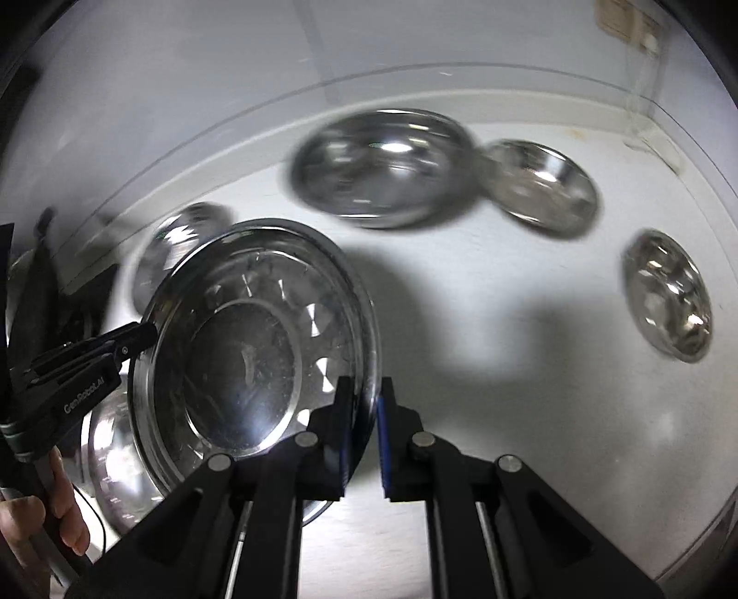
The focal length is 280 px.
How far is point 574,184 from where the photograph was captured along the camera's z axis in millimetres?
215

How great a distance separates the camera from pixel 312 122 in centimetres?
30.9

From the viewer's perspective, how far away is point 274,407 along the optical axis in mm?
142

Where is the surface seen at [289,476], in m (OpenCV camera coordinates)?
(-0.019, 0.042, 0.060)

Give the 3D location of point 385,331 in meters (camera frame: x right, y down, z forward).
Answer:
(0.015, 0.016, 0.214)

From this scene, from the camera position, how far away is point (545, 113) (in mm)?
289

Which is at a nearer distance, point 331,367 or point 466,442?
point 331,367

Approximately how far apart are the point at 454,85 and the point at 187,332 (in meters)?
0.412

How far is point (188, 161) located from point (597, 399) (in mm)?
555

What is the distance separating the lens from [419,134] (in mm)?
258

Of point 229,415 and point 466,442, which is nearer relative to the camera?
point 229,415

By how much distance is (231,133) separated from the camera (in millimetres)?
302

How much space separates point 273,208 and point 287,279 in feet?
0.613

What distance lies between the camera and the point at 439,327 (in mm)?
209

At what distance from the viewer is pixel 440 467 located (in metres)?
0.064

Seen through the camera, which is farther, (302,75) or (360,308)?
(302,75)

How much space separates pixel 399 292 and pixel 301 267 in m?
0.093
